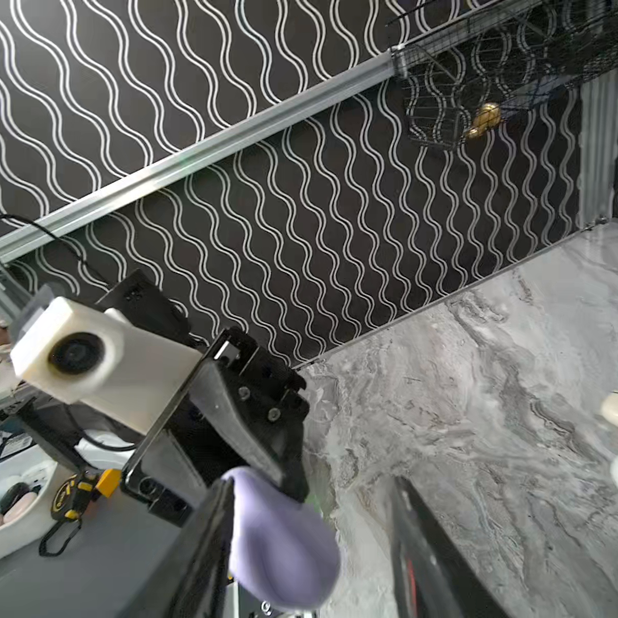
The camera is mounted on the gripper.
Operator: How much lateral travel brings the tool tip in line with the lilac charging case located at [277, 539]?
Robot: 0.9 cm to the left
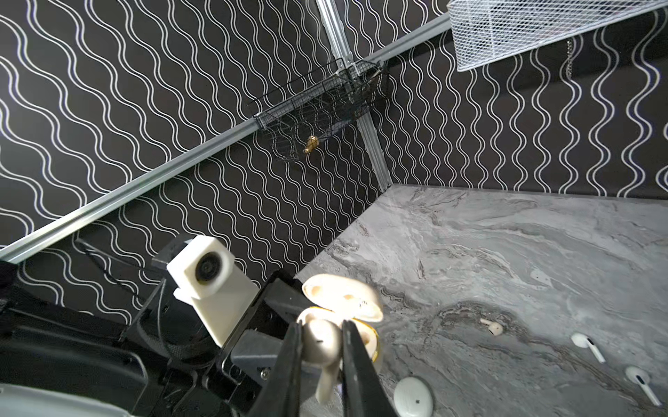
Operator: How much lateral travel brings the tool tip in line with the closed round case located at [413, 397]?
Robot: 12.3 cm to the right
